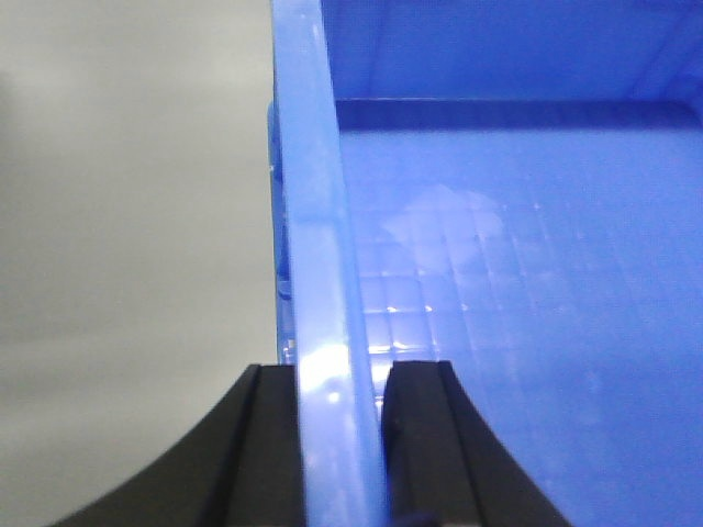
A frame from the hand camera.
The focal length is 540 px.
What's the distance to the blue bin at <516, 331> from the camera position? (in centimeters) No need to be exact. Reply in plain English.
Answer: The blue bin at <516, 331> has a depth from the camera of 28 centimeters.
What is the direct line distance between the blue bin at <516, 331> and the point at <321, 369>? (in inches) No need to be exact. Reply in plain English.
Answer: The actual distance between the blue bin at <516, 331> and the point at <321, 369> is close to 8 inches.
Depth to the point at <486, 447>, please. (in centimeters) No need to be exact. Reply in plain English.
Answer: The camera sees the point at <486, 447> at a depth of 8 centimeters.
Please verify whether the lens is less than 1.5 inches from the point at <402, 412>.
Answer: No.
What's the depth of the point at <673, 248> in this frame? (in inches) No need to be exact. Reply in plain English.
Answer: Along the camera's viewing axis, the point at <673, 248> is 13 inches out.
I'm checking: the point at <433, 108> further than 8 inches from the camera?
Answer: Yes.
